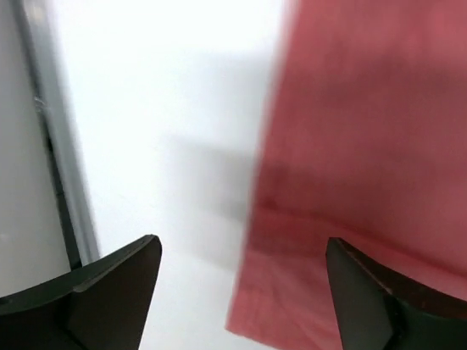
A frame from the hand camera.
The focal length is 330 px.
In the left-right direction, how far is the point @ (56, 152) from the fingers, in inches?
left: 6.8
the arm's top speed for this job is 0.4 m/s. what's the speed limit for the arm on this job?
the arm's top speed is 0.4 m/s.
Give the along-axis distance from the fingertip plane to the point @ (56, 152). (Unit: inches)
5.6
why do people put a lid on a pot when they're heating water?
a lid keeps the heat in, so the water boils faster.
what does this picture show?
it's a blurry close-up of a reddish-pink cloth on a white surface, with two dark gripper fingers at the bottom edge.
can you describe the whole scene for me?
a reddish-pink piece of fabric with a fold or seam covers much of the right side, lying on a plain white surface. along the left there's a grey strip with a dark gap beside it and something pale at the edge. two black gripper fingers poke in from the bottom, and the whole shot is pretty blurry.
